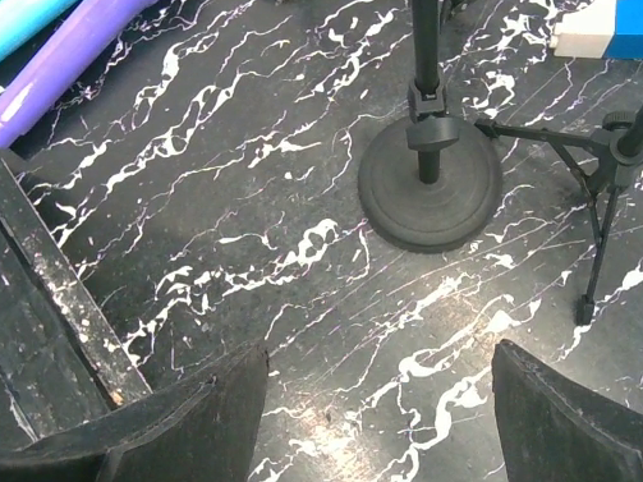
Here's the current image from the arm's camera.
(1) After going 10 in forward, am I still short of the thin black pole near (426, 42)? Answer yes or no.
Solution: No
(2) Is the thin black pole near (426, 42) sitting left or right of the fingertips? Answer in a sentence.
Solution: Aligning the TCP with the thin black pole near (426, 42) requires a shift to the right.
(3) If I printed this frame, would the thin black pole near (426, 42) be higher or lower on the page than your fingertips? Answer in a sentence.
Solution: In the frame, the thin black pole near (426, 42) appears higher than the fingertips.
